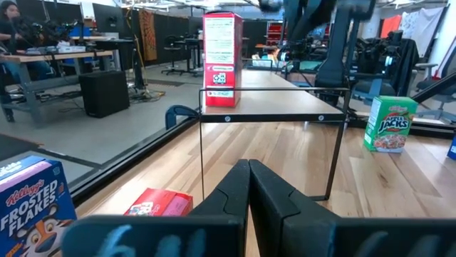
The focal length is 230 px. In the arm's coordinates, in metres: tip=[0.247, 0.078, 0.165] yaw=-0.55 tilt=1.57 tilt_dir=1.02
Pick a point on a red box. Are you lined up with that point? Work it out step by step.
Red box: at (159, 203)
Going straight down, the gripper lands: below the picture
Gap right in the picture ≈ -0.064 m
Gap up in the picture ≈ 0.050 m
Picture right, in the arm's axes = (cos(yaw), sin(yaw)) = (cos(-0.55), sin(-0.55)) = (0.853, -0.523)
Picture up, in the arm's axes = (-sin(yaw), cos(yaw)) = (0.523, 0.853)
Move = gap right · picture right + gap up · picture up = -0.064 · (0.853, -0.523) + 0.050 · (0.523, 0.853) = (-0.028, 0.076) m
Goal = tip + move = (0.247, 0.078) + (-0.028, 0.076) = (0.219, 0.154) m
Length of the move = √((-0.028)² + 0.076²) = 0.081 m
Lined up (within 0.02 m)? 0.081 ≥ 0.02, so no
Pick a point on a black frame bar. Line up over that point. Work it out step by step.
Black frame bar: at (225, 118)
Going straight down, the gripper lands: below the picture
Gap right in the picture ≈ -0.017 m
Gap up in the picture ≈ 0.192 m
Picture right, in the arm's axes = (cos(yaw), sin(yaw)) = (cos(-0.55), sin(-0.55)) = (0.853, -0.523)
Picture up, in the arm's axes = (-sin(yaw), cos(yaw)) = (0.523, 0.853)
Move = gap right · picture right + gap up · picture up = -0.017 · (0.853, -0.523) + 0.192 · (0.523, 0.853) = (0.086, 0.173) m
Goal = tip + move = (0.247, 0.078) + (0.086, 0.173) = (0.333, 0.251) m
Length of the move = √(0.086² + 0.173²) = 0.193 m
Lined up already (within 0.02 m)? 0.193 ≥ 0.02, so no
